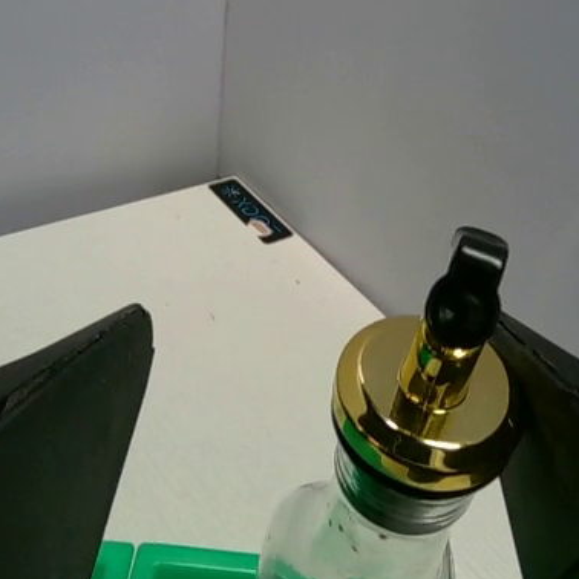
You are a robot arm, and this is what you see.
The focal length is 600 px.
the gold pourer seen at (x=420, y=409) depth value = 10.2 centimeters.
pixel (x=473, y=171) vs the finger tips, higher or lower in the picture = Higher.
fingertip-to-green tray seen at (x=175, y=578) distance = 17.5 centimeters.
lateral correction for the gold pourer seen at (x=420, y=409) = Right.
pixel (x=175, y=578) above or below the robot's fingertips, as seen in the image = Below.
